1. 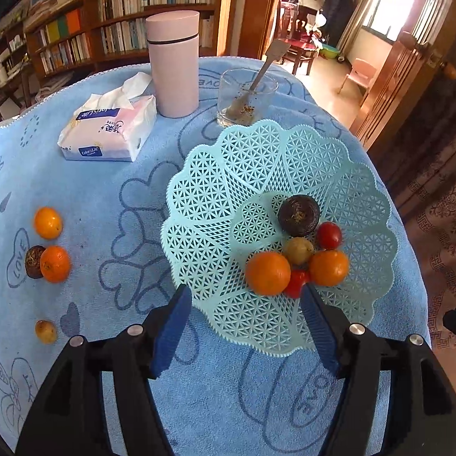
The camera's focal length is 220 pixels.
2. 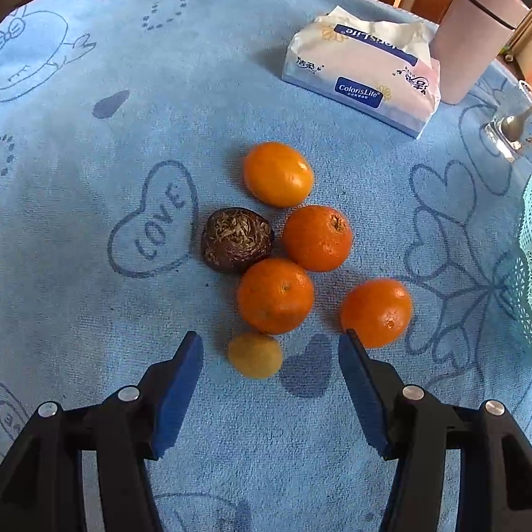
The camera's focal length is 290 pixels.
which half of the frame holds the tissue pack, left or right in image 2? right
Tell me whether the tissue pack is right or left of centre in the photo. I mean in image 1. left
